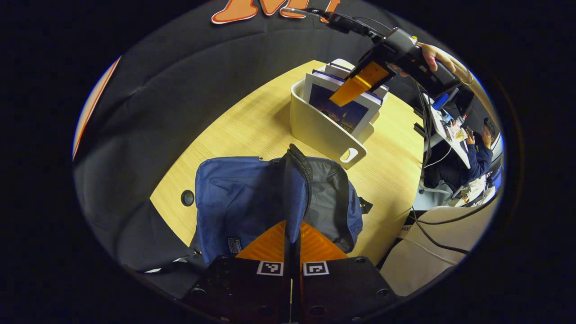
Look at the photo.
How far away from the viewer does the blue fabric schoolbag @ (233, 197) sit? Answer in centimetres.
Roughly 29.3 centimetres from the viewpoint.

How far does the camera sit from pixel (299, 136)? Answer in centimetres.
42.7 centimetres, roughly.

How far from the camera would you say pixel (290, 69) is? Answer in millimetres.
I'd say 599 millimetres.

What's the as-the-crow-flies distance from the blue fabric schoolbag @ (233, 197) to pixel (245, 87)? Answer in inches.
They're about 17.6 inches apart.

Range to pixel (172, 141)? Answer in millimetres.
I'd say 321 millimetres.

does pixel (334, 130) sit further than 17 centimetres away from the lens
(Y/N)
Y

